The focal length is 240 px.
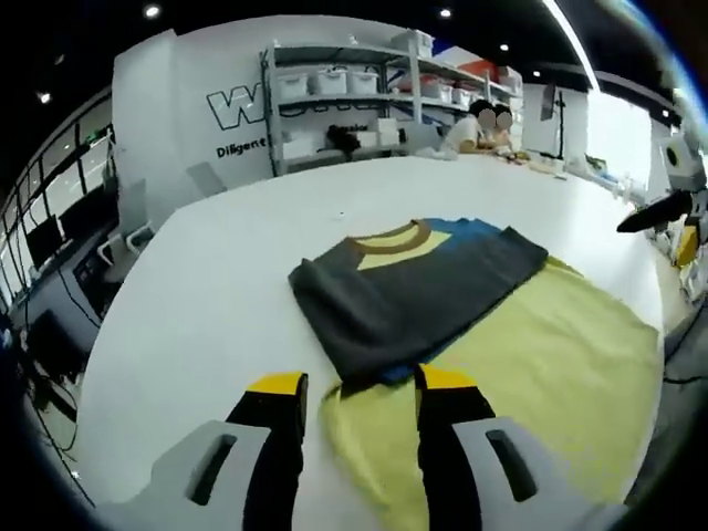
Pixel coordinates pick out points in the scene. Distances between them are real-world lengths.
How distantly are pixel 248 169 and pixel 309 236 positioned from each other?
2309mm

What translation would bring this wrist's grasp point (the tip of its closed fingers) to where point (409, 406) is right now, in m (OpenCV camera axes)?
(0.037, 0.046, 0.012)

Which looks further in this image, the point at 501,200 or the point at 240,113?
the point at 240,113

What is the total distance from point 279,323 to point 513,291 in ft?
0.824

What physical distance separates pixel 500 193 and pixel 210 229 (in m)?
0.742

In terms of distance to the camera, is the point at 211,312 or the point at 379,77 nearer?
the point at 211,312

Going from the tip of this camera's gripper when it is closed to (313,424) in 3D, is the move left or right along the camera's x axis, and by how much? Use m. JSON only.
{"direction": "left", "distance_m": 0.028}

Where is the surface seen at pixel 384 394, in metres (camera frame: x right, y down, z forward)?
(0.018, 0.090, 0.146)

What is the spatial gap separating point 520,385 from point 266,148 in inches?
105.33

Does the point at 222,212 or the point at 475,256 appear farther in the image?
the point at 222,212

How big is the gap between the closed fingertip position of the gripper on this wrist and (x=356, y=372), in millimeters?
34

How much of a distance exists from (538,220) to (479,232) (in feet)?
0.673

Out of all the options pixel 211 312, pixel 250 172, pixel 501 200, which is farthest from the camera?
pixel 250 172

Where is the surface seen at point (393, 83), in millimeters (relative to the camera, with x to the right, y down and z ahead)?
(450, -2411, 2415)

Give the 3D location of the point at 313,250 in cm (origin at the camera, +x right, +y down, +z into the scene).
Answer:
(-6.4, -2.0, 32.6)

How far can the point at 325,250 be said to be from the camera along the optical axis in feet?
1.060

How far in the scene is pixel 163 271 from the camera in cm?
31.3

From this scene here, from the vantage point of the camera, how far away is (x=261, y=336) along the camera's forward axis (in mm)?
197

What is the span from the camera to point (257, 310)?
22.9 cm

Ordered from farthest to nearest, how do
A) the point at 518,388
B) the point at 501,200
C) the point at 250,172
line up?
the point at 250,172
the point at 501,200
the point at 518,388

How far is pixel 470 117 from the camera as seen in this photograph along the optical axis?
155.5 centimetres

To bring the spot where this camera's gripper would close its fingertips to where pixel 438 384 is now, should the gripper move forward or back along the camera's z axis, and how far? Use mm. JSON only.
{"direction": "back", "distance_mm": 35}

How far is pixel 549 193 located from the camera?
58.3cm

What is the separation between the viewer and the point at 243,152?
205.2cm

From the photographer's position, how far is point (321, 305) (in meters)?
0.216

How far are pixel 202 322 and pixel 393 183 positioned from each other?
576 mm

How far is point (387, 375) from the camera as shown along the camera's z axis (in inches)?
5.90
